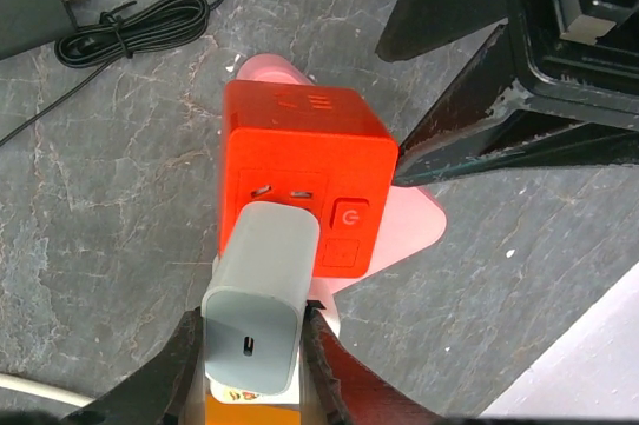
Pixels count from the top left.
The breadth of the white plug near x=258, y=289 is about 2.5 centimetres.
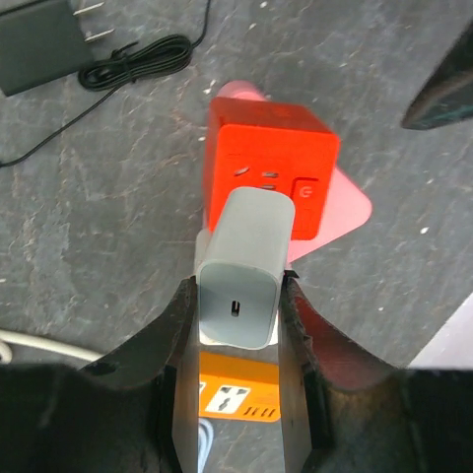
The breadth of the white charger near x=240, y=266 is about 2.7 centimetres.
